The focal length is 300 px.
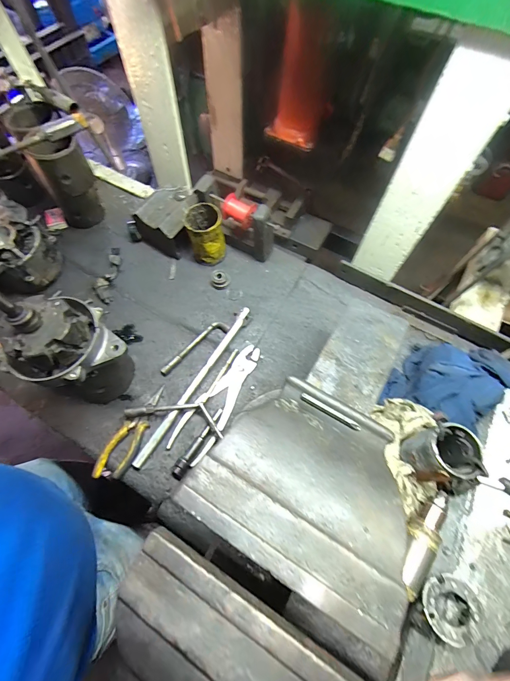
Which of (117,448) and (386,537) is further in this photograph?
(117,448)

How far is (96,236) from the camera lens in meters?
0.731

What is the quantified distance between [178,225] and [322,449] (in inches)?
21.90

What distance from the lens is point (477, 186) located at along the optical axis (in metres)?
1.966

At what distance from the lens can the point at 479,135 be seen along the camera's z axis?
46.6cm

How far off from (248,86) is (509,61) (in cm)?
72.9

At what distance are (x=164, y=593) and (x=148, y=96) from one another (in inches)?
37.60

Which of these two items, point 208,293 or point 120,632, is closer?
point 120,632

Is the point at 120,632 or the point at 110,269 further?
the point at 110,269

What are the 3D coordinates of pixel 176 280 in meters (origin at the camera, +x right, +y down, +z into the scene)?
(-0.179, -0.136, 0.684)

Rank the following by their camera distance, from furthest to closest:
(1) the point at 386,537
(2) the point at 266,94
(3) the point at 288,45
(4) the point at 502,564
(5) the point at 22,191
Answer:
(2) the point at 266,94 → (5) the point at 22,191 → (3) the point at 288,45 → (4) the point at 502,564 → (1) the point at 386,537

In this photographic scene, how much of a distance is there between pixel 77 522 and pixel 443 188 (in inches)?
30.16

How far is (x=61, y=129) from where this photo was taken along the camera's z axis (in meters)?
0.505

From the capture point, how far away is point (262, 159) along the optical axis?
126.4cm

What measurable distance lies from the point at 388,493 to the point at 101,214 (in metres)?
0.819

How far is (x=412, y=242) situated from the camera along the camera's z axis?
0.660 metres

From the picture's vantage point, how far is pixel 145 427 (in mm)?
535

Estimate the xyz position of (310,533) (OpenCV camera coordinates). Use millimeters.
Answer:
(46, 160, 250)

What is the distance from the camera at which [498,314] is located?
2.437 feet

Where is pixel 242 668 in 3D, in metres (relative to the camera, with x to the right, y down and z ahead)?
(-0.009, 0.231, 0.212)

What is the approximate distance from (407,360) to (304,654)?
51.2 cm

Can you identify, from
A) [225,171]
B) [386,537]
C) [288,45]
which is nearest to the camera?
[386,537]

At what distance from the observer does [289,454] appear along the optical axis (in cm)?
29.4
